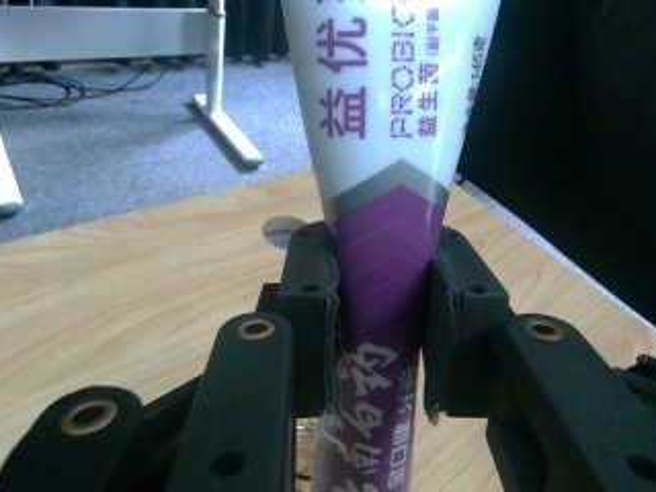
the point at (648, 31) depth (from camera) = 98 cm
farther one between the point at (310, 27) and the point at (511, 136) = the point at (511, 136)
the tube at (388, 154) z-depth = 8 cm
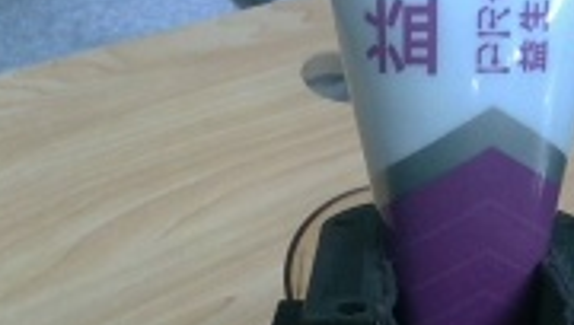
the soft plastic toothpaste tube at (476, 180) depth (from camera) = 8 cm
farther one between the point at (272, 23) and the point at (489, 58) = the point at (272, 23)
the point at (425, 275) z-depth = 8 cm
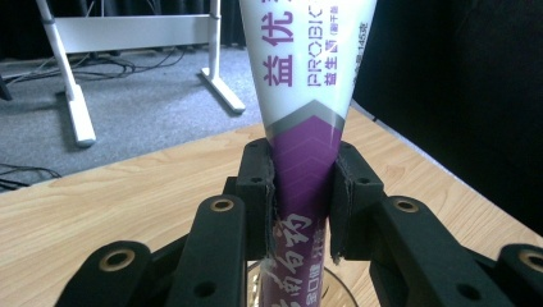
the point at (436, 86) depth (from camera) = 113 cm
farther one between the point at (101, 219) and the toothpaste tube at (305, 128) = the point at (101, 219)
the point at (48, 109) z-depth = 132 cm
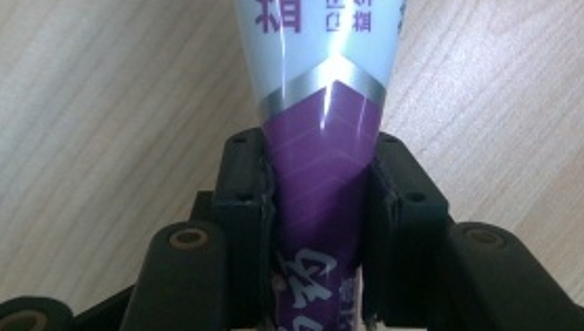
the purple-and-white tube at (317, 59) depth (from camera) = 8 cm
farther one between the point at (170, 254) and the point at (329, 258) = the point at (329, 258)
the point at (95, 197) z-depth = 14 cm
